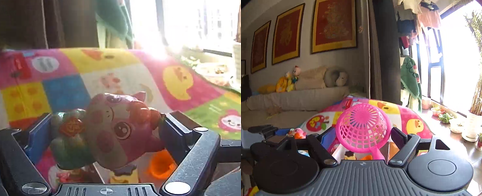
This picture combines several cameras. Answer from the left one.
What is the distance between the camera and the pink pig toy at (108, 132)? Use meters. No need to be exact. Tell me briefly.

About 0.13 meters from the camera.

What is the distance between the camera and the colourful mat at (71, 77)? Use meters. No need to be exact. Tell me briefly.

About 0.60 meters from the camera.

What is the distance between the camera and the yellow toy at (123, 175)? Use meters. No need to be exact. Tell me briefly.

About 0.36 meters from the camera.

What is the distance between the camera and the point at (222, 106)? Use meters. No need to be exact. Tell me briefly.

About 0.66 meters from the camera.

What is the distance between the camera and the point at (103, 22)? Use meters. No need to be exact. Tell me briefly.

About 1.55 meters from the camera.

What is the distance between the camera and the point at (124, 72)? Use meters. No need to be exact. Tell me briefly.

About 0.67 meters from the camera.

